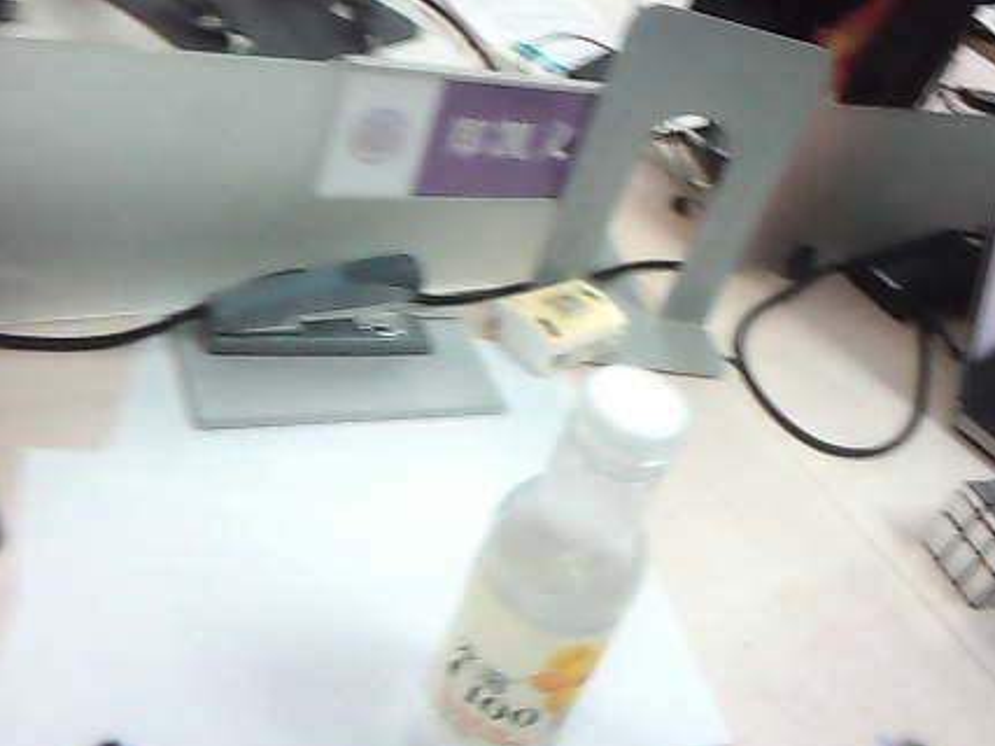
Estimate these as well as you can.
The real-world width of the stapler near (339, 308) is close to five centimetres.
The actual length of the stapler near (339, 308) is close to eleven centimetres.
